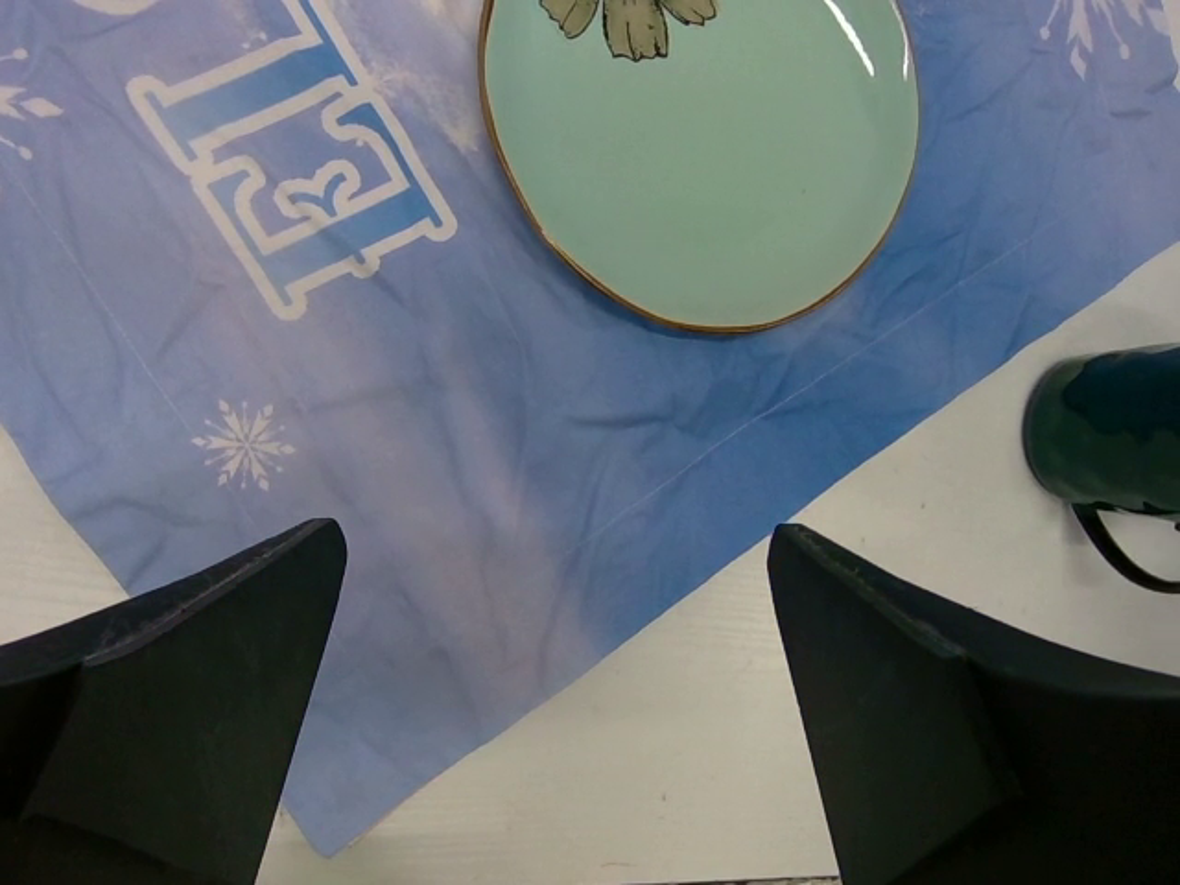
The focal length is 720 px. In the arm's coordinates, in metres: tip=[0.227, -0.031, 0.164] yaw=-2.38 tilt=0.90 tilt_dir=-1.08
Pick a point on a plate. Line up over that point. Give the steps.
Plate: at (707, 152)
Going straight down, the gripper lands at: (452, 487)
Gap right in the image: about 0.107 m
Gap up in the image: about 0.144 m
Image right, in the arm's axes = (cos(yaw), sin(yaw)) = (cos(-2.38), sin(-2.38)) = (-0.724, -0.690)
Image up, in the arm's axes = (-sin(yaw), cos(yaw)) = (0.690, -0.724)
Move = gap right * image right + gap up * image up = 0.107 * (-0.724, -0.690) + 0.144 * (0.690, -0.724) = (0.022, -0.178) m
Target = tip + move = (0.227, -0.031) + (0.022, -0.178) = (0.249, -0.209) m
Distance to move = sqrt(0.022^2 + (-0.178)^2) = 0.179 m
Already lined up (within 0.02 m)? 0.179 >= 0.02, so no
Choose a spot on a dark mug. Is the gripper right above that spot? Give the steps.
Dark mug: at (1103, 413)
Going straight down, the gripper lands at: (452, 487)
Gap right in the image: about 0.303 m
Gap up in the image: about 0.033 m
Image right, in the arm's axes = (cos(yaw), sin(yaw)) = (cos(-2.38), sin(-2.38)) = (-0.724, -0.690)
Image up, in the arm's axes = (-sin(yaw), cos(yaw)) = (0.690, -0.724)
Move = gap right * image right + gap up * image up = 0.303 * (-0.724, -0.690) + 0.033 * (0.690, -0.724) = (-0.197, -0.233) m
Target = tip + move = (0.227, -0.031) + (-0.197, -0.233) = (0.030, -0.264) m
Distance to move = sqrt((-0.197)^2 + (-0.233)^2) = 0.305 m
Lined up (within 0.02 m)? 0.305 >= 0.02, so no
